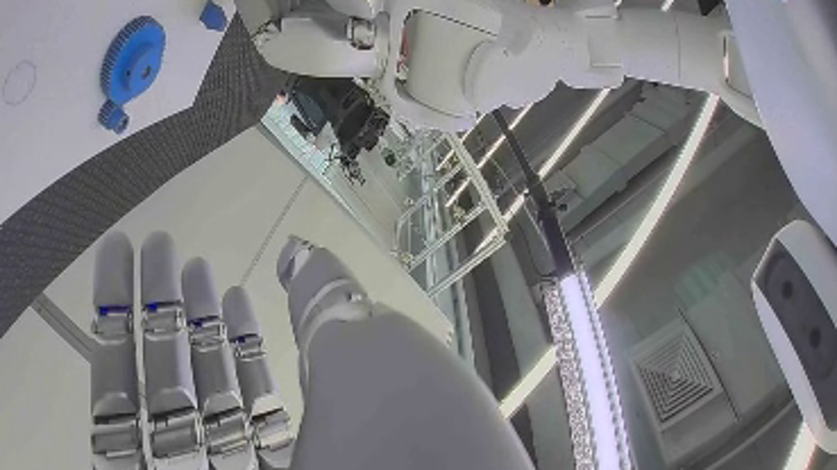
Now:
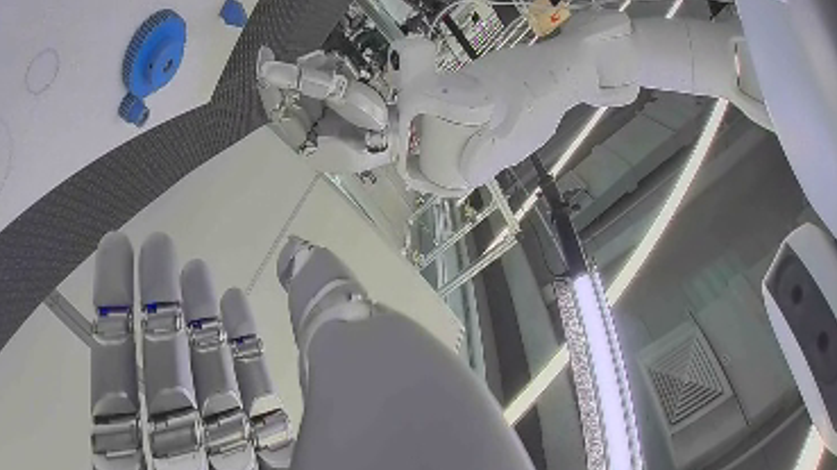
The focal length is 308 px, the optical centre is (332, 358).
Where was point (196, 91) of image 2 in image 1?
[177, 96]
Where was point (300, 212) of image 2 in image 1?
[289, 213]
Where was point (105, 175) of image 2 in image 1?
[87, 182]
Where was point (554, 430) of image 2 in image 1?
[544, 429]
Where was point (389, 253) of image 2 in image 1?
[378, 254]
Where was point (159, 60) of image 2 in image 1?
[138, 66]
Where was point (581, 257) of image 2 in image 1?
[568, 256]
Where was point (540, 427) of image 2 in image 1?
[531, 427]
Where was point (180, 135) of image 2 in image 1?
[163, 139]
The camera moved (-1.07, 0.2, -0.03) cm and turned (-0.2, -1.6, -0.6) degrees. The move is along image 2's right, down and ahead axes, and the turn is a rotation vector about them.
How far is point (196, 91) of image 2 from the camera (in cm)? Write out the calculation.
Same point in image 1: (177, 96)
Lens distortion: too large to triangulate
Depth by eye ≈ 29.6 cm
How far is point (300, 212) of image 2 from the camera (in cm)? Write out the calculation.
Same point in image 1: (289, 213)
Lens distortion: too large to triangulate
Depth by eye ≈ 130.7 cm
